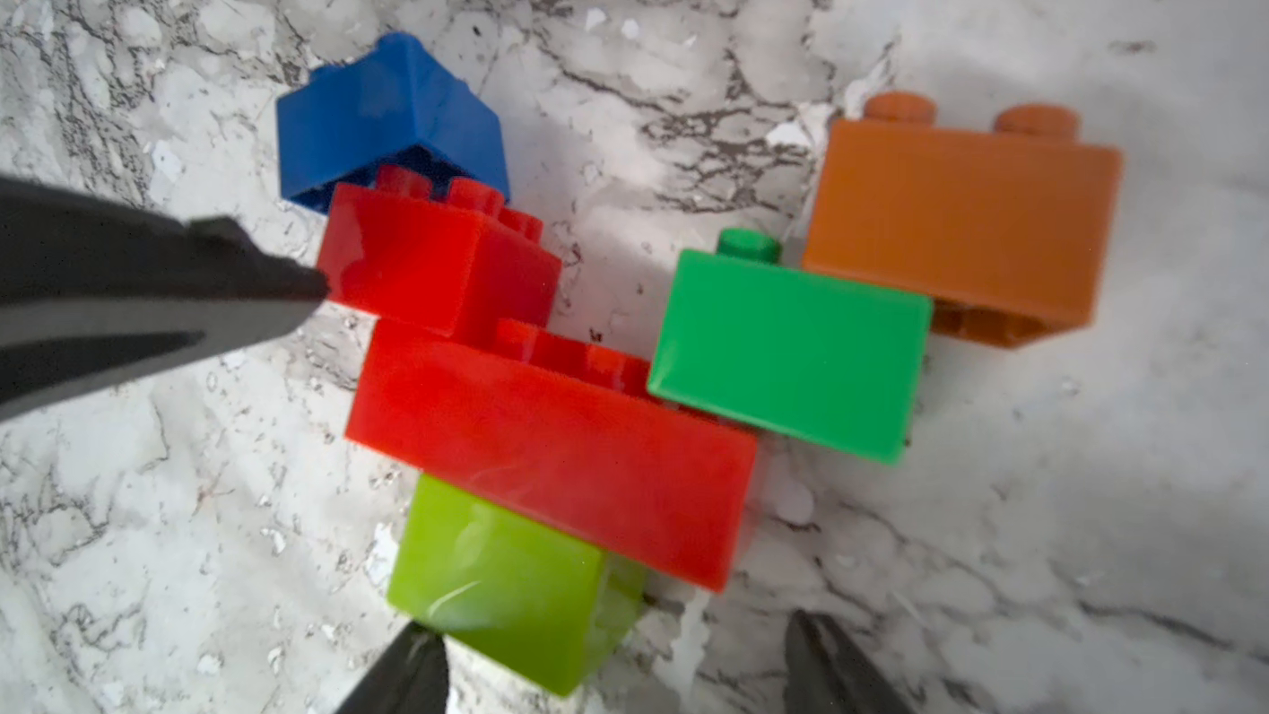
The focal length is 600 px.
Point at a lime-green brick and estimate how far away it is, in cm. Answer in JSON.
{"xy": [499, 580], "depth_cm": 8.9}
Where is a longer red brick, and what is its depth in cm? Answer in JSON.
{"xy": [555, 441], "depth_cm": 8.7}
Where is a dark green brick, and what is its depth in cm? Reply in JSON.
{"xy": [788, 356], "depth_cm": 7.8}
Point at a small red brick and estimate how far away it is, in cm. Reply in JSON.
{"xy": [434, 265], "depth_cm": 9.5}
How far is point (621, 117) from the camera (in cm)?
12.3
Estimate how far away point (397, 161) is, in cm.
10.4
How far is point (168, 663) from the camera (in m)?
0.15
